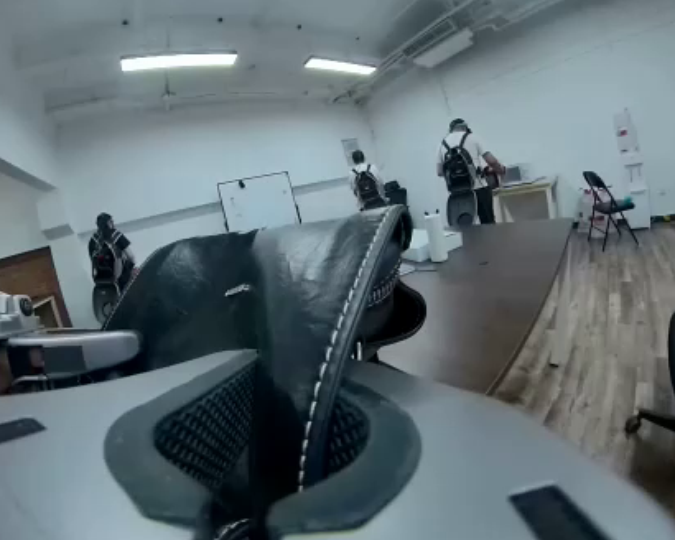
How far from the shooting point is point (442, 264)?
95.9 cm

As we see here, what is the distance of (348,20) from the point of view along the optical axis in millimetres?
2501

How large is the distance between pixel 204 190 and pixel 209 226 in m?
0.57

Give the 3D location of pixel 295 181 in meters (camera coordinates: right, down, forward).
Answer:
(-0.703, -1.545, 4.151)

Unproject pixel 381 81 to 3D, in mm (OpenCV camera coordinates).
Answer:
(1107, -3812, 4375)

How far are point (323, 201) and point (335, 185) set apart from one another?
446mm

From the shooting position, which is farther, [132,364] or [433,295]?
[433,295]

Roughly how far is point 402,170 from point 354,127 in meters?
1.37

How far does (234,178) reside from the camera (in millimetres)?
3487

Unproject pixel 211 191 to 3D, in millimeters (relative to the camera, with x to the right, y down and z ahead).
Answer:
(-1883, -1164, 3297)

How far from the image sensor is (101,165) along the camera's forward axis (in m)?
2.24

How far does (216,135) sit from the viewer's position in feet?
10.52

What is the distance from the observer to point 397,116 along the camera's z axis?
4530 mm

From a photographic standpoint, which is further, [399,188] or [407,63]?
[399,188]

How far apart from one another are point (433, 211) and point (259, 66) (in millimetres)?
4063

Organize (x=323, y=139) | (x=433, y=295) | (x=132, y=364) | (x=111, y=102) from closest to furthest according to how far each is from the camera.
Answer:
(x=132, y=364) → (x=433, y=295) → (x=111, y=102) → (x=323, y=139)

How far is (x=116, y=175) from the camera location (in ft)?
7.88

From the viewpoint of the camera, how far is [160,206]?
9.403 ft

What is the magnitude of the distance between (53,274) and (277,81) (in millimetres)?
4698

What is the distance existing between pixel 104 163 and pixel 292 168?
306.2 centimetres

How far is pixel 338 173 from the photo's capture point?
15.425ft

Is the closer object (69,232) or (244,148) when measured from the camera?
(69,232)

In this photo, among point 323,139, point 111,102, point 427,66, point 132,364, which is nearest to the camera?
point 132,364
